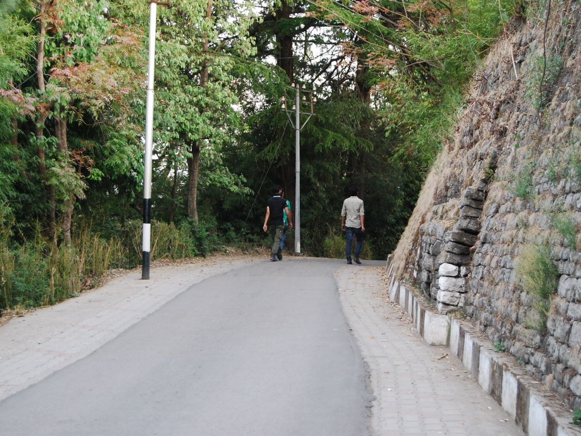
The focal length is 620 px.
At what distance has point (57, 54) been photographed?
14004mm

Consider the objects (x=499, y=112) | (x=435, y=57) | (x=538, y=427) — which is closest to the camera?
(x=538, y=427)

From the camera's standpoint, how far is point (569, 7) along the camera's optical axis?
670 centimetres

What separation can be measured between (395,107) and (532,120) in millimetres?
10844

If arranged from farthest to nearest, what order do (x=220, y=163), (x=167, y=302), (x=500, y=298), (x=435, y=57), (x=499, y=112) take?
1. (x=220, y=163)
2. (x=435, y=57)
3. (x=167, y=302)
4. (x=499, y=112)
5. (x=500, y=298)

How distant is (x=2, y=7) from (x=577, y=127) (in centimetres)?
641

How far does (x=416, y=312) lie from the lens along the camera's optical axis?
917 cm

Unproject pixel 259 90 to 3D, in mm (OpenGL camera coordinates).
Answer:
(-1183, 4830, -23575)

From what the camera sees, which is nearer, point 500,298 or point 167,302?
point 500,298

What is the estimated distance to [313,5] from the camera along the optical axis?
2191cm

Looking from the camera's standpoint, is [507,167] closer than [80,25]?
Yes

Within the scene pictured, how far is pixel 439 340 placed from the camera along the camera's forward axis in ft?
26.0

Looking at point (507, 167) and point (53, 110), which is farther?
point (53, 110)

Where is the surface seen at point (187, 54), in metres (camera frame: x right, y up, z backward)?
(-3.25, 5.18, -19.74)

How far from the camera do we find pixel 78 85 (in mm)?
13412

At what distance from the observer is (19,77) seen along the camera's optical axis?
13840 mm

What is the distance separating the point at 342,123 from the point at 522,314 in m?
21.6

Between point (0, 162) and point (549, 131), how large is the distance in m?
11.1

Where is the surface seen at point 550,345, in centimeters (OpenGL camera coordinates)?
(207, -102, -493)

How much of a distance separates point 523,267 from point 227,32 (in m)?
17.8

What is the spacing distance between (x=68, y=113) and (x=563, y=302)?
12.8 m

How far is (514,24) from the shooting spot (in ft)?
30.4

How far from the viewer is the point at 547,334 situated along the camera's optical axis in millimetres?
5027
